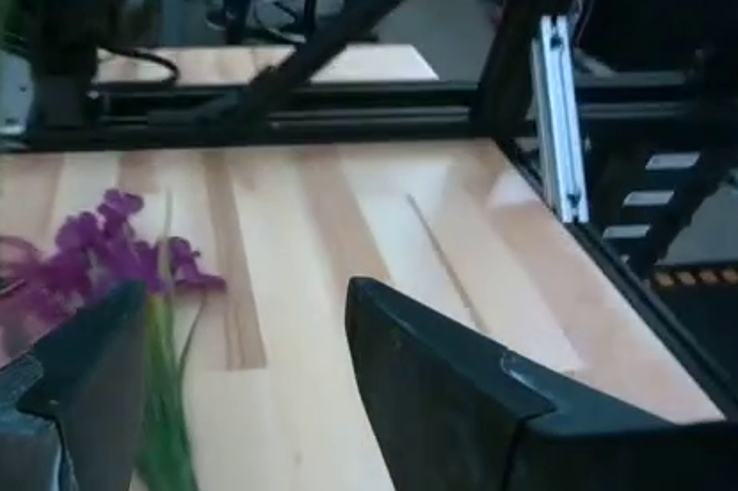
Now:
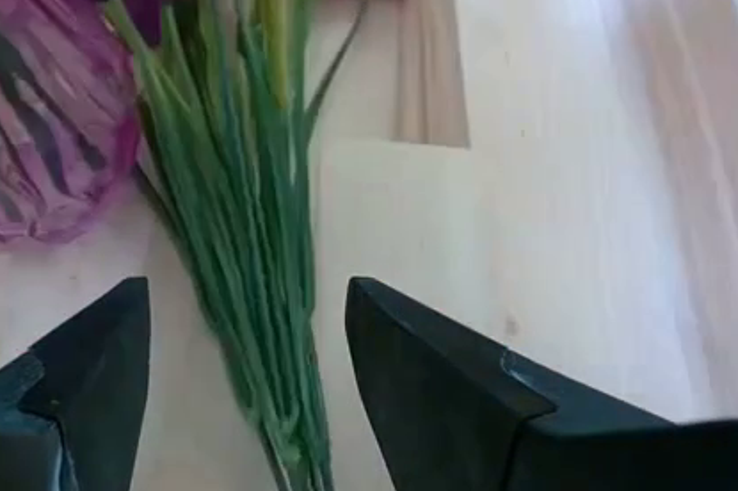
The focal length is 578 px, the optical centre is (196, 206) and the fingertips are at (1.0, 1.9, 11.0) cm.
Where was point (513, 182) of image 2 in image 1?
[290, 384]
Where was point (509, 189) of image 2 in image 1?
[289, 388]
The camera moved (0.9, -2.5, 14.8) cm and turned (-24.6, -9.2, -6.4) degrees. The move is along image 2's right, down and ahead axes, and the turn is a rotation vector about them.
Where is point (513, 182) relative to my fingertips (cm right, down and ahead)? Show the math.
In image 1: (290, 384)
Lens distortion: small
With the camera's turn undone = (290, 384) rotated by (24.6, 9.2, 6.4) degrees = (377, 146)
Shift in x = 377 - 513 = -136 px
Pixels from centre = 377 - 196 = 181 px
Depth = (focal length * move right - pixels from centre * move ahead) / shift = (578 * 0.9 - 181 * 14.8) / (-136) = (520.2 - 2678.8) / (-136) = -2158.6 / (-136) = 15.9 cm
Right of the camera = (x - centre x) * depth / focal length = (513 - 196) * 15.9 / 578 = 8.7 cm
Down from the camera = (y - centre y) * depth / focal length = (182 - 206) * 15.9 / 578 = -0.7 cm
Offset = (right, down, depth) - fingertips = (8.7, -0.7, 15.9) - (1.0, 1.9, 11.0) = (7.7, -2.6, 4.9) cm
Between the fingers? no
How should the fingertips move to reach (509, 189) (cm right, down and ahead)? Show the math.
In image 1: (289, 388)
Lens distortion: small
With the camera's turn undone = (289, 388) rotated by (24.6, 9.2, 6.4) degrees = (375, 150)
Shift in x = 375 - 509 = -134 px
Pixels from centre = 375 - 196 = 179 px
Depth = (focal length * move right - pixels from centre * move ahead) / shift = (578 * 0.9 - 179 * 14.8) / (-134) = (520.2 - 2649.2) / (-134) = -2129 / (-134) = 15.9 cm
Right of the camera = (x - centre x) * depth / focal length = (509 - 196) * 15.9 / 578 = 8.6 cm
Down from the camera = (y - centre y) * depth / focal length = (189 - 206) * 15.9 / 578 = -0.5 cm
Offset = (right, down, depth) - fingertips = (8.6, -0.5, 15.9) - (1.0, 1.9, 11.0) = (7.6, -2.4, 4.9) cm
Between the fingers? no
